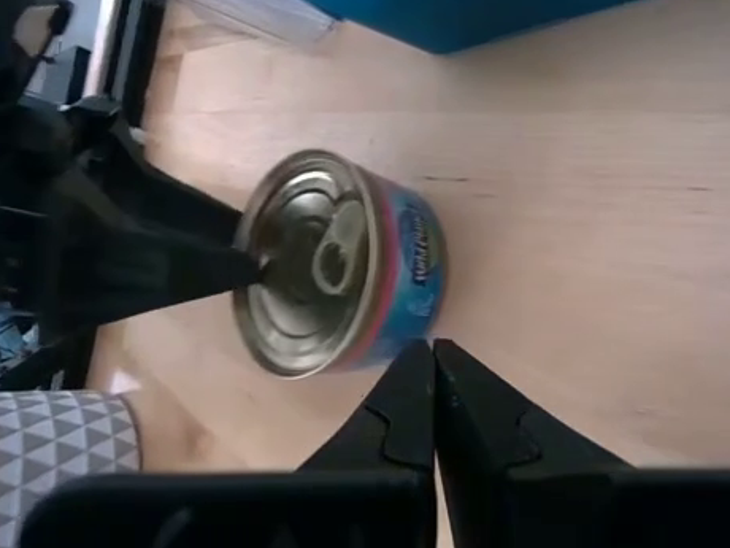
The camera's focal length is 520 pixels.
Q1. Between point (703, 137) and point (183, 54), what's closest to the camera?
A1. point (703, 137)

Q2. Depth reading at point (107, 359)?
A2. ~0.439 meters

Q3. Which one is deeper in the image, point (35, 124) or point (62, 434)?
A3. point (62, 434)

